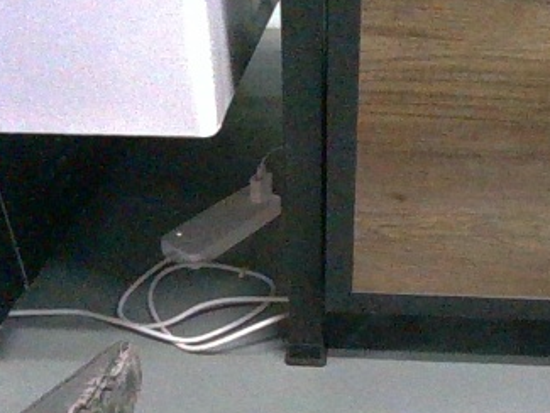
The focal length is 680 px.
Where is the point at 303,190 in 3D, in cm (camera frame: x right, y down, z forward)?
(3.0, -1.6, 67.0)

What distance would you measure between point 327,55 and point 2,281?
0.493m

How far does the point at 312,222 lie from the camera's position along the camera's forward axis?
69.0cm

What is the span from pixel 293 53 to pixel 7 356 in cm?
53.6

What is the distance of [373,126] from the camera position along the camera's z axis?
62.9cm

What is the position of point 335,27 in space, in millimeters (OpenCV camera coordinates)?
(53, -154, 584)

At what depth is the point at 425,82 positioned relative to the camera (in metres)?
0.606

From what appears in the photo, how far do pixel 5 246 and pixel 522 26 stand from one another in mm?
632

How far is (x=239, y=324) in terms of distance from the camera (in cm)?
85.1

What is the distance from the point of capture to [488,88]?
0.597 m

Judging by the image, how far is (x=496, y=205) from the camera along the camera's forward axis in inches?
26.02

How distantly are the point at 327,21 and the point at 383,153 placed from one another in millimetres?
138

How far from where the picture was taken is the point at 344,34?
1.927 feet

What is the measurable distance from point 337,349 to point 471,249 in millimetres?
223

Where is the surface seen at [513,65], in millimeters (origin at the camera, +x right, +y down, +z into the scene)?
(211, -125, 582)

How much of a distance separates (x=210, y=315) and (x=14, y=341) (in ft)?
0.808

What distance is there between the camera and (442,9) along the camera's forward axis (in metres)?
0.571

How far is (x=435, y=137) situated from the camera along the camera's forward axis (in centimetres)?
63.2
